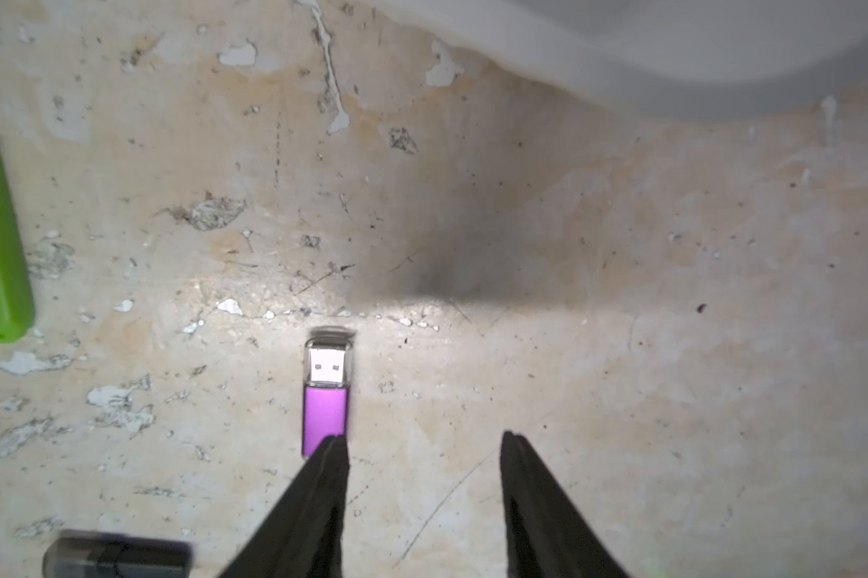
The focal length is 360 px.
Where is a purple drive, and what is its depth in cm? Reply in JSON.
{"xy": [329, 349], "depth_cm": 12.7}
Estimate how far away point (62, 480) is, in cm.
14.1
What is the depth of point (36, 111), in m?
0.102
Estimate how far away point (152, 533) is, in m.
0.154
